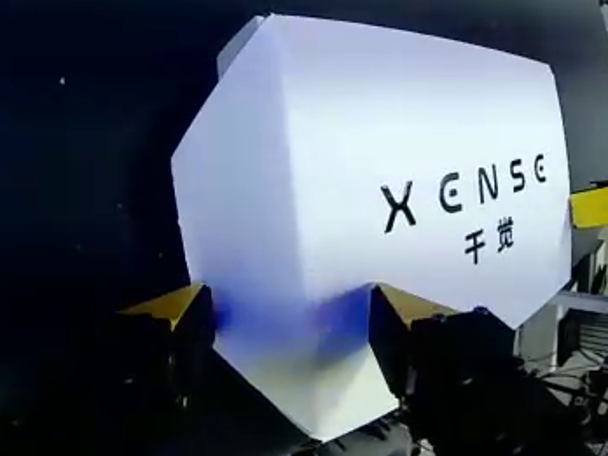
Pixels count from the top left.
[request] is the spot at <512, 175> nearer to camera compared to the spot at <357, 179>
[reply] nope
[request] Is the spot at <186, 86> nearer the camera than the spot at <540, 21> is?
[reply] yep
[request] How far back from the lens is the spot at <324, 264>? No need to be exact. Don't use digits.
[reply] four inches
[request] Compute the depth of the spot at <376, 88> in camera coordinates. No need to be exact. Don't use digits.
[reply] four inches
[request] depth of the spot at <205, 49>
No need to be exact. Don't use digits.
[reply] five inches
